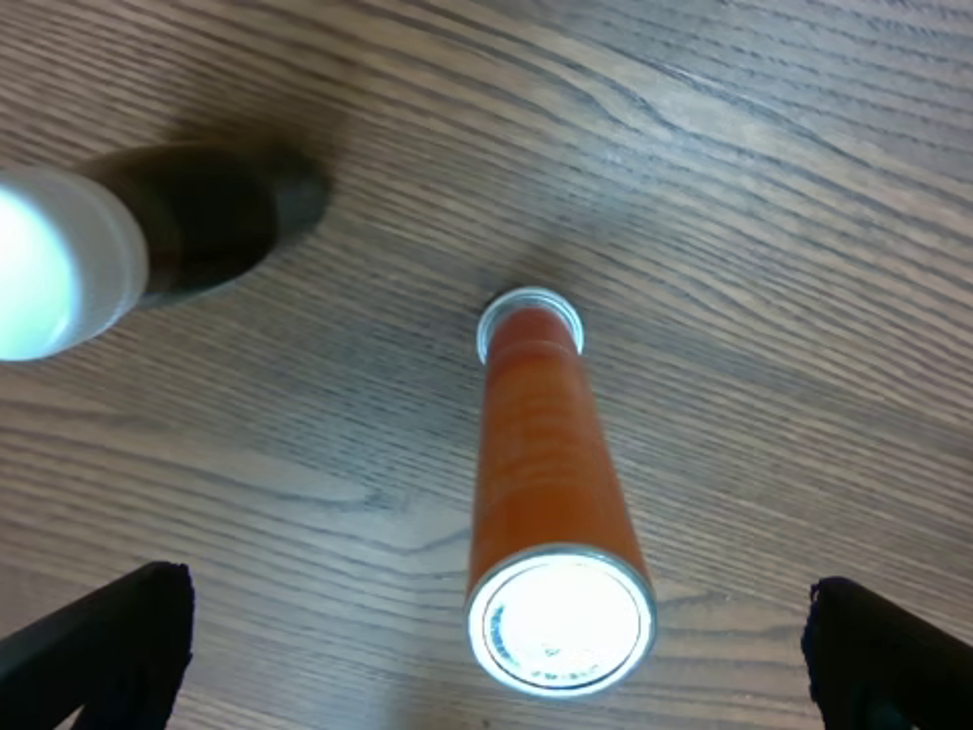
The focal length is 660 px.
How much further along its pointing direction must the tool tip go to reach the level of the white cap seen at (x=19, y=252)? roughly 2.5cm
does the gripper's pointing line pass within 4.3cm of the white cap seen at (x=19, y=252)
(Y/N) N
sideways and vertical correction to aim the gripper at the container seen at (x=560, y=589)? right by 0.9cm, up by 0.7cm
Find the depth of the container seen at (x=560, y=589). roughly 8.8cm
